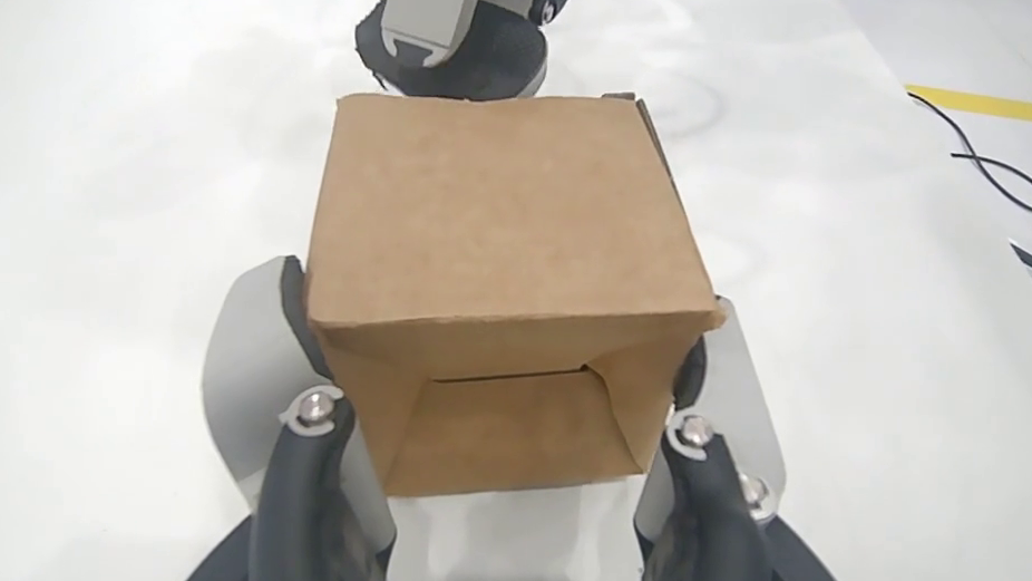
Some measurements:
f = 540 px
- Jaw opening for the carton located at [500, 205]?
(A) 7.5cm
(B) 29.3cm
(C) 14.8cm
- (A) 7.5cm
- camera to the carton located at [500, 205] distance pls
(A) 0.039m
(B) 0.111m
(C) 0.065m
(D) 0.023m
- (B) 0.111m
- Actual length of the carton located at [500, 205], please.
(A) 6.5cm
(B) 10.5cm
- (B) 10.5cm
